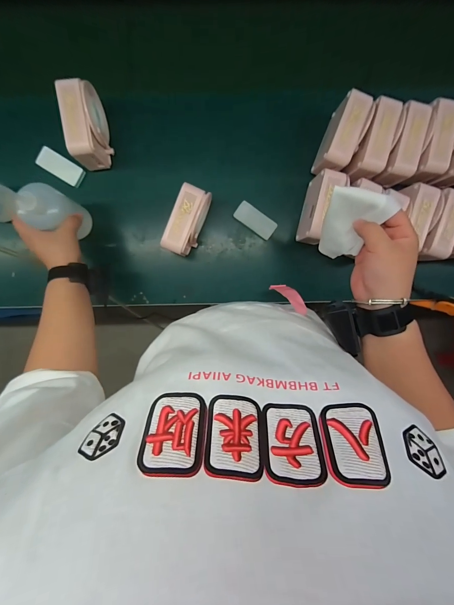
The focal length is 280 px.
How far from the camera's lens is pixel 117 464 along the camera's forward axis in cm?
17.8

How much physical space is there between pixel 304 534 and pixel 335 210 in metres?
0.328

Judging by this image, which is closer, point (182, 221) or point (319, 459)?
point (319, 459)

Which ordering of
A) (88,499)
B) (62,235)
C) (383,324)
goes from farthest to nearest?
(62,235) > (383,324) > (88,499)

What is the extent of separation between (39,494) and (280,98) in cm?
78.0

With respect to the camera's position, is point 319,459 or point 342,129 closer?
point 319,459

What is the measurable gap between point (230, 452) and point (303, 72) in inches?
29.36

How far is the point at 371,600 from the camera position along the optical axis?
13.6cm

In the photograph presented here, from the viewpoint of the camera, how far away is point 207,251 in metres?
0.603

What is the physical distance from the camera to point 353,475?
0.174m

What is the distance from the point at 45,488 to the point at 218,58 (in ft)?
2.603

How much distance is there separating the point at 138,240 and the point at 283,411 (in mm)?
503

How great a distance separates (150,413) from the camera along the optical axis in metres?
0.199

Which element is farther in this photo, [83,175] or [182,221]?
[83,175]

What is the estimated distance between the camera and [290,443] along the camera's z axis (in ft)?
0.640

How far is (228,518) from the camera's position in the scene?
15.4 centimetres

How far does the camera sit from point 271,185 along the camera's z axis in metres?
0.679

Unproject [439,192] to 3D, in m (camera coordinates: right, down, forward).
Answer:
(0.388, -0.201, 0.504)

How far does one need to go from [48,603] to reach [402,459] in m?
0.213

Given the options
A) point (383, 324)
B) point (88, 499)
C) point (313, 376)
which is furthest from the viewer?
point (383, 324)

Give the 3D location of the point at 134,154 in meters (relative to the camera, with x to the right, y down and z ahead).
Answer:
(-0.212, -0.340, 0.633)

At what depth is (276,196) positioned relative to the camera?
2.186ft

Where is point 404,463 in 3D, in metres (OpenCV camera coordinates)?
(0.118, 0.108, 0.184)
